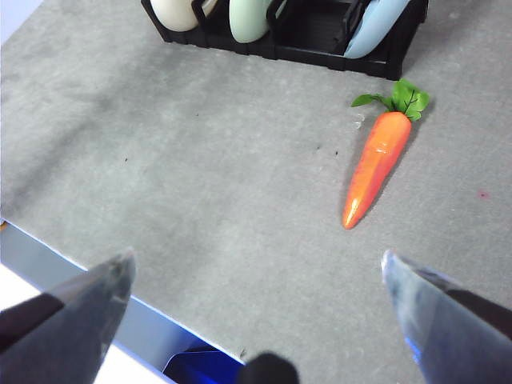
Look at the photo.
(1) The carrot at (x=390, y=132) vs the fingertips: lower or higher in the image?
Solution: higher
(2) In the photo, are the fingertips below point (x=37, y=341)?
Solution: no
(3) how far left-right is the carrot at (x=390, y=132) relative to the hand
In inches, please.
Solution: right: 5.4
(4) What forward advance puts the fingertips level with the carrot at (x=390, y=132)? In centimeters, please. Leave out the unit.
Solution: 27.0
